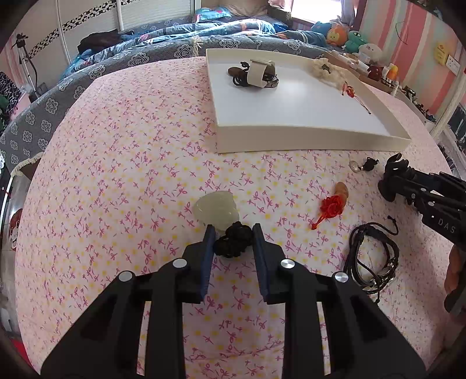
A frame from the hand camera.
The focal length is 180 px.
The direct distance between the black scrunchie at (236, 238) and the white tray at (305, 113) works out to nineteen centimetres.
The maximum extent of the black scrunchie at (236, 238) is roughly three centimetres.
